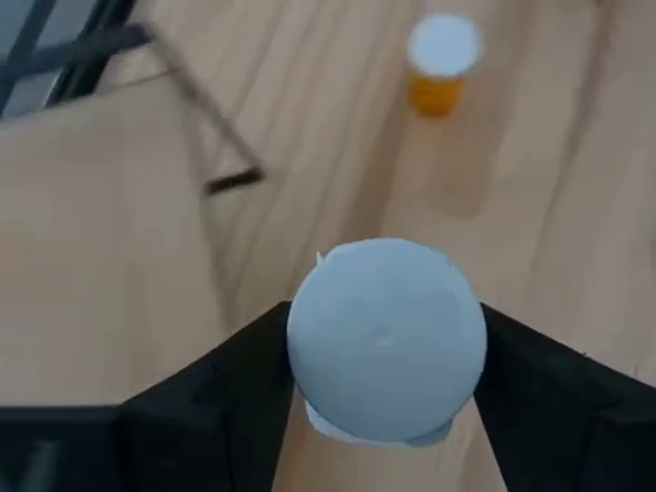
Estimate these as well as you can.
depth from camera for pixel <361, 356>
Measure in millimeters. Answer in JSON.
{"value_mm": 82}
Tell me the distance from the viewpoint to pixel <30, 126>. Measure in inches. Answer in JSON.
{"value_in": 8.5}
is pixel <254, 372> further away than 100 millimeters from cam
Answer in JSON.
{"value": false}
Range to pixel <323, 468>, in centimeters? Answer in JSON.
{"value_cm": 31.1}
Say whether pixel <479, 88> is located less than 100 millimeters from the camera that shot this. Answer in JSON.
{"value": false}
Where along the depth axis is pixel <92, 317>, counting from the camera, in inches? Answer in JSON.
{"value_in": 7.7}
